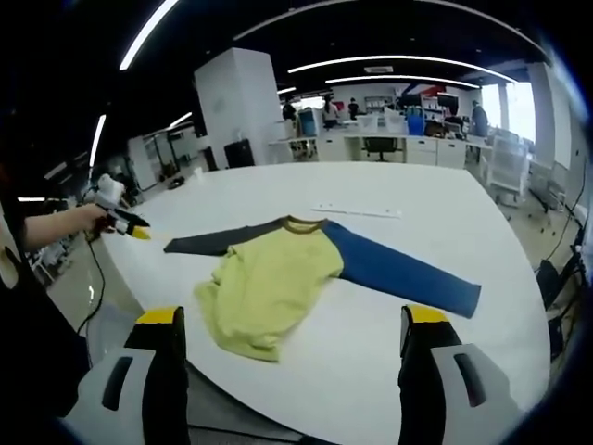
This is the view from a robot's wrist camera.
Q: From this vantage point, how far off is point x=206, y=112? Tell me briefly.
A: The depth is 288.6cm.
Q: Point x=425, y=142 or point x=269, y=138, which one's closer? Tell me briefly.
A: Point x=425, y=142 is nearer the lens.
Q: How far is point x=331, y=205 from where the picture was taken? Tell me briefly.
A: Roughly 67.4cm from the viewpoint.
Q: Is it point x=233, y=204 or point x=322, y=202 that's closer to the camera? Tell me briefly.
A: It's point x=322, y=202.
Q: How far off is point x=278, y=209 from whoever took this picture? Tell me briefly.
A: About 72.4cm.
